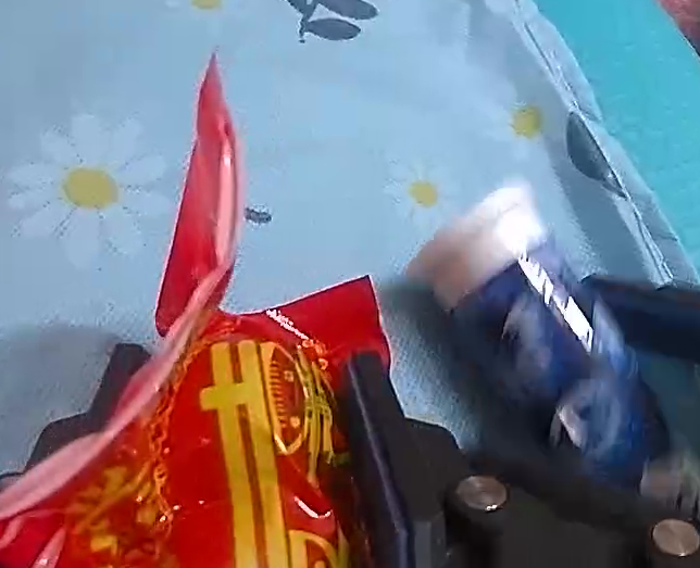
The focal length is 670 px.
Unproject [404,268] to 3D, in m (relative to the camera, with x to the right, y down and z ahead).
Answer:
(0.013, -0.003, 0.155)

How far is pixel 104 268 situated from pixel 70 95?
0.047m

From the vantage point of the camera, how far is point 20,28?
0.480 ft

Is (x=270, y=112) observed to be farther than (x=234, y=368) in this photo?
Yes

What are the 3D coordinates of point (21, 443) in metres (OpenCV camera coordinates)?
(-0.058, 0.031, 0.108)

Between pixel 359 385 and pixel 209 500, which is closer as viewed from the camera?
pixel 209 500

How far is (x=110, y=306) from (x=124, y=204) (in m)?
0.024

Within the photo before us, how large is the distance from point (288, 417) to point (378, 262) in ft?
0.214

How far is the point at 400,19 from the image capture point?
0.647 ft

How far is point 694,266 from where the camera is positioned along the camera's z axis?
17.8 cm

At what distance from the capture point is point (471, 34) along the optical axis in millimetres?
200

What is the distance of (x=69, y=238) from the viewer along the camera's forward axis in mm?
129

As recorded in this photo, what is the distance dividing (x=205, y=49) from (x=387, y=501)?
5.01 inches

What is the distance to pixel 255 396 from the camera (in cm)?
9.4

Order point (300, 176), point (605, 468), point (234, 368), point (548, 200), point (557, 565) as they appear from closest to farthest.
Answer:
point (557, 565) < point (234, 368) < point (605, 468) < point (300, 176) < point (548, 200)

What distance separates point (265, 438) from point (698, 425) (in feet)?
0.414

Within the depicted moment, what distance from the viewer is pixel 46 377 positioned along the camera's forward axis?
0.379 ft

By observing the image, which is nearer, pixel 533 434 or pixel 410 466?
pixel 410 466

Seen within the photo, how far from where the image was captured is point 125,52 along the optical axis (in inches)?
6.08

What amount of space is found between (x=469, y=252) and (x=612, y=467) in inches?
2.14

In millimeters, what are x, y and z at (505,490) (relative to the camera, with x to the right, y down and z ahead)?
(22, 28, 86)

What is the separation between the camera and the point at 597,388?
0.128 m

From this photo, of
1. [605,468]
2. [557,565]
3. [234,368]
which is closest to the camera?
[557,565]
